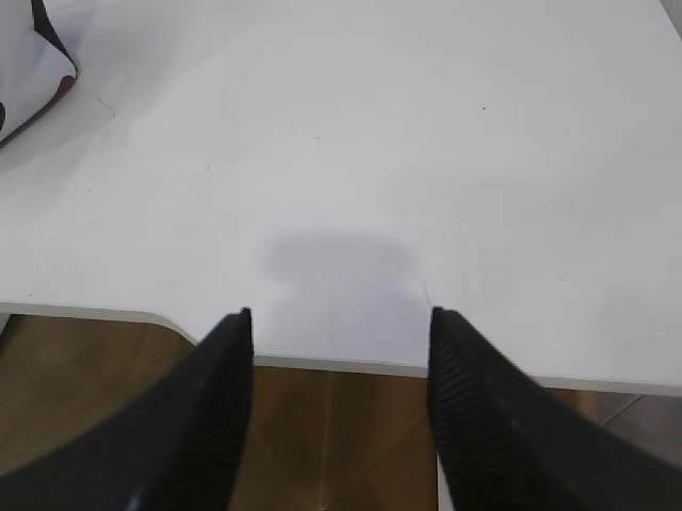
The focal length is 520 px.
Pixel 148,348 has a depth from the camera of 1.270 metres.
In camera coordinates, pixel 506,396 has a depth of 0.082 metres.
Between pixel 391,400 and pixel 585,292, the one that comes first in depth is pixel 585,292.
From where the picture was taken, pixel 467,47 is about 0.527 metres away.
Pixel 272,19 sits 0.548 metres from the camera.
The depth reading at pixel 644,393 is 0.338 metres.
